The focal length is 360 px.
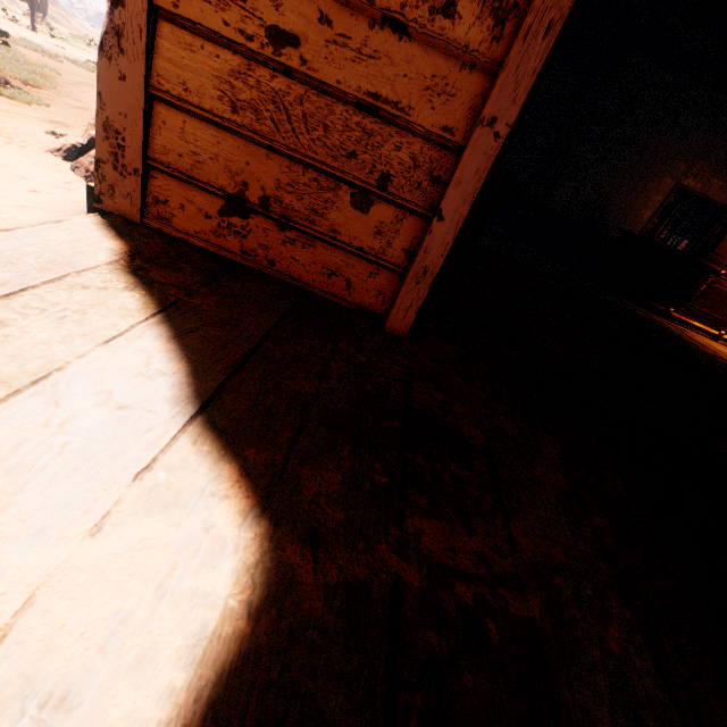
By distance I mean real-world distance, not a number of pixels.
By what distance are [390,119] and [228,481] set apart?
45.0 inches

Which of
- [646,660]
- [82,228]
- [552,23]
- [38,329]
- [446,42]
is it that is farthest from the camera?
[82,228]

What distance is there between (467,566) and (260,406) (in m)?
0.52

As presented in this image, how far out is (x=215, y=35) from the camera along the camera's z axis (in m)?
1.09

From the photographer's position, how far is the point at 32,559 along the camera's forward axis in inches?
17.3

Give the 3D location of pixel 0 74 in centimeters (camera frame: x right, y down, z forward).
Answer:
(-730, -581, 731)

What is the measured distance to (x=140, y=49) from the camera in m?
1.12

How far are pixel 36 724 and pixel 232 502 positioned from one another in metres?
0.29

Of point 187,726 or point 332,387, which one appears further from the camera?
point 332,387

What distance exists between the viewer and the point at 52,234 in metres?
1.09

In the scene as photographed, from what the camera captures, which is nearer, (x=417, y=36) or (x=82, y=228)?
(x=417, y=36)

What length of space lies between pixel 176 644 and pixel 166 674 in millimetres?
28

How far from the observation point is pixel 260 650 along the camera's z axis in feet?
1.46

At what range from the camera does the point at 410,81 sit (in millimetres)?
1093

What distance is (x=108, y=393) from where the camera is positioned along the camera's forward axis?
2.23 feet

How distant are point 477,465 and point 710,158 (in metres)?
10.4

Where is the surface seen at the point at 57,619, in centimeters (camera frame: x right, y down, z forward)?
(-34, 29, 41)

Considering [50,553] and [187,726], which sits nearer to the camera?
[187,726]

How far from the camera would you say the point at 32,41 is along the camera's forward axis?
12.6 metres

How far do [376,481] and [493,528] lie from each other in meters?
0.27

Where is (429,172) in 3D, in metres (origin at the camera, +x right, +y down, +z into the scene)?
(0.22, -0.63, 1.20)

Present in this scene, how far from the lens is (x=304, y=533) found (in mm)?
590

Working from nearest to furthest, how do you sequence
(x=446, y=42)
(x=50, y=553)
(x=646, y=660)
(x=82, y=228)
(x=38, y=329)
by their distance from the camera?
(x=50, y=553) < (x=646, y=660) < (x=38, y=329) < (x=446, y=42) < (x=82, y=228)
